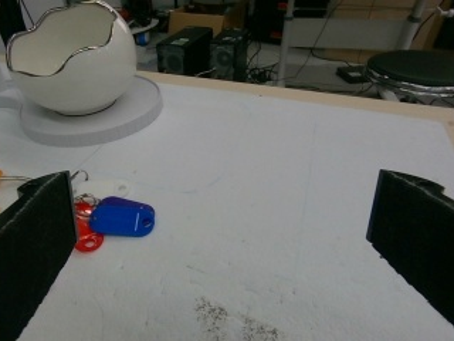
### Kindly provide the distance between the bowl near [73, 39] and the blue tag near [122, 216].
~25.6 centimetres

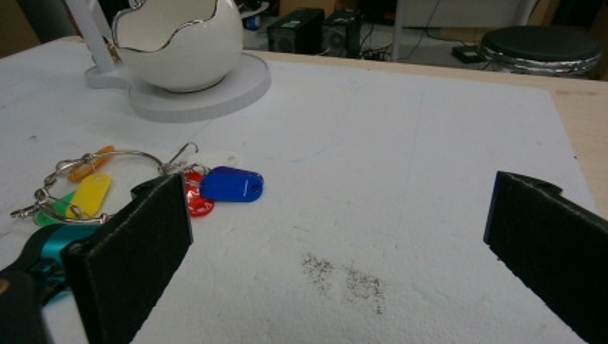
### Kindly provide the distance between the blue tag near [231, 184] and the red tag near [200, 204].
~2.7 centimetres

